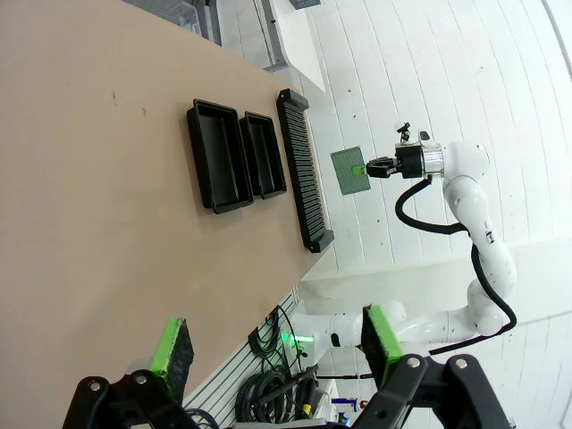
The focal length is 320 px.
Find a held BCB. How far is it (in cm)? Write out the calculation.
Position in the image: (349, 171)
Edge pixels: (345, 149), (355, 192)
Apparent size = √((355 - 345)² + (192 - 149)²) = 44 px
Actual size ≈ 11.5 cm
Depth = focal length · actual size / apparent size = 320 · 11.5 / 44 = 83.6 cm
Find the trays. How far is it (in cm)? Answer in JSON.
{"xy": [219, 155], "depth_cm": 57.9}
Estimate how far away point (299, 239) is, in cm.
89.1
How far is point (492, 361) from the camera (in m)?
1.815
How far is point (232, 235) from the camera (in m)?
0.584
